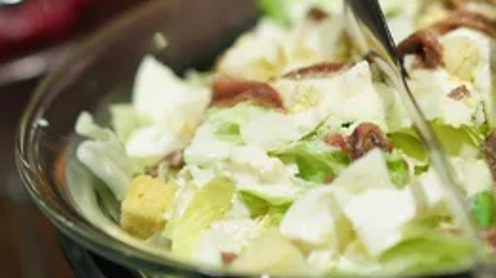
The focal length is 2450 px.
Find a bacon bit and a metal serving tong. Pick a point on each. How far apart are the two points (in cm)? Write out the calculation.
Bacon bit: at (244, 92), depth ≈ 101.2 cm
Metal serving tong: at (424, 130), depth ≈ 91.8 cm
Gap across the image ≈ 6.9 cm
Depth gap = 101.2 − 91.8 = 9.4 cm
Distance = √(gap across the image² + depth gap²) = √(6.9² + 9.4²) = 11.7 cm
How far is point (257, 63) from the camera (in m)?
1.060
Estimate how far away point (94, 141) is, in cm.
101.4
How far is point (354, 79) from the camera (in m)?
0.985
